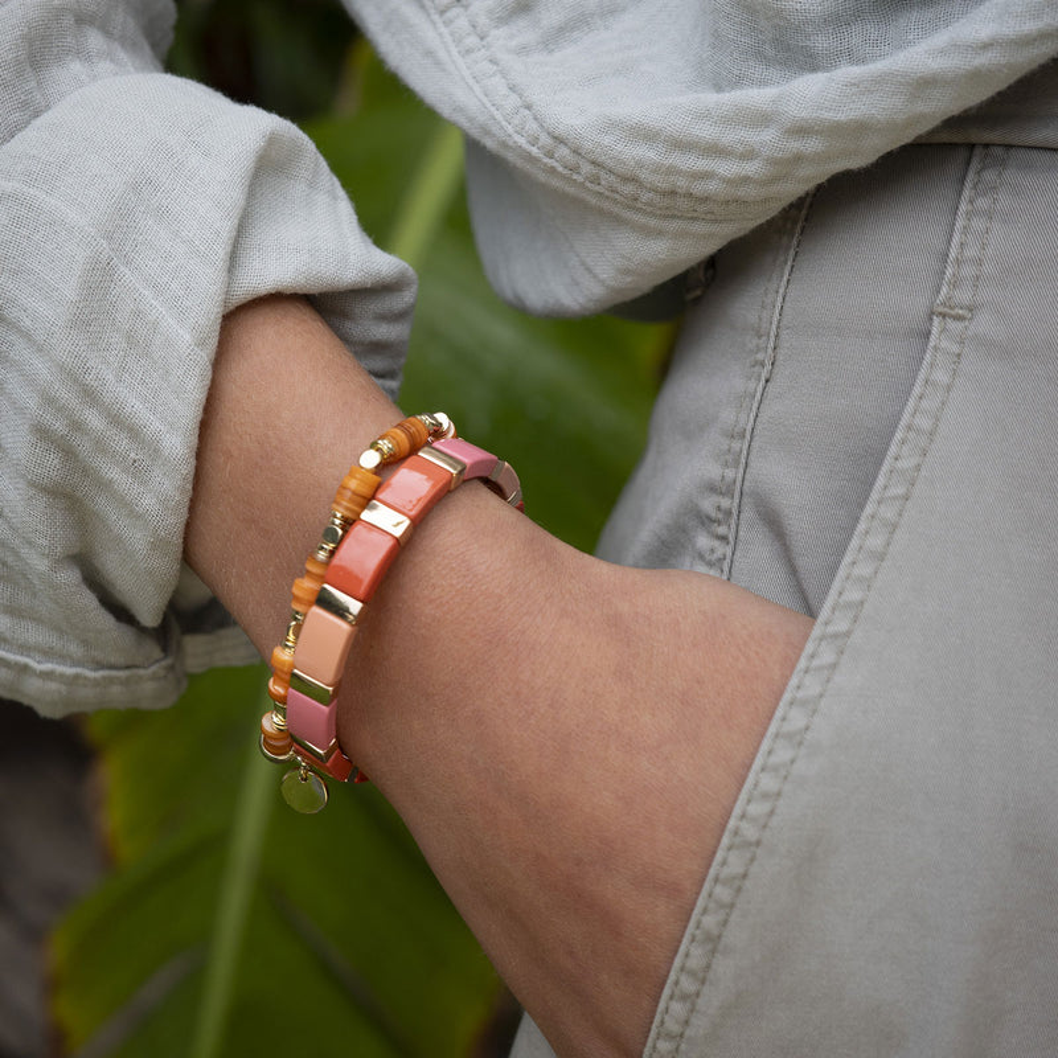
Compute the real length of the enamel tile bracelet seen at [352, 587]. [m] My estimate is 0.065 metres.
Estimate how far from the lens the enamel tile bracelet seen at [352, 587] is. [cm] About 20.6 centimetres from the camera.
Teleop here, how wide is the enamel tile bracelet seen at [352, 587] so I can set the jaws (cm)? Maybe 1.1 centimetres.
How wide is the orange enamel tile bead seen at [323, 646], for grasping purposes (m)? Close to 0.008 metres.
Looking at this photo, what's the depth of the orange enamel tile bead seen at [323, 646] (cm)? About 20.7 centimetres from the camera.
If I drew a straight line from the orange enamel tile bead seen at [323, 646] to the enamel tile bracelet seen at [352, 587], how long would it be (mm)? That's roughly 10 millimetres.
